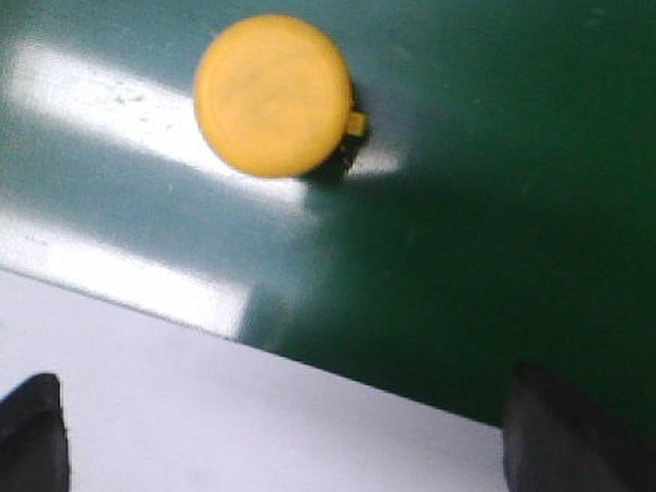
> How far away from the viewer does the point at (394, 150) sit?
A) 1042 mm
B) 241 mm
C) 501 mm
B
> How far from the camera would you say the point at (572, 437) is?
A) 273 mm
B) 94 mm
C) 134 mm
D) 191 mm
B
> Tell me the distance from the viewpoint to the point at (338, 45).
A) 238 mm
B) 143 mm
A
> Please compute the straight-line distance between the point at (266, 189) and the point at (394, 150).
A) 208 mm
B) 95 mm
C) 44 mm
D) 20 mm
C
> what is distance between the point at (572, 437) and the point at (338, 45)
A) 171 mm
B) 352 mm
A
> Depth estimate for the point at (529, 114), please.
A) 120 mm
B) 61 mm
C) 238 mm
C
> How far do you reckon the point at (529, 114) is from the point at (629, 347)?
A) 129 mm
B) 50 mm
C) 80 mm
C
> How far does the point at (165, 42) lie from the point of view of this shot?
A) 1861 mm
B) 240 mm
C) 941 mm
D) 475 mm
B
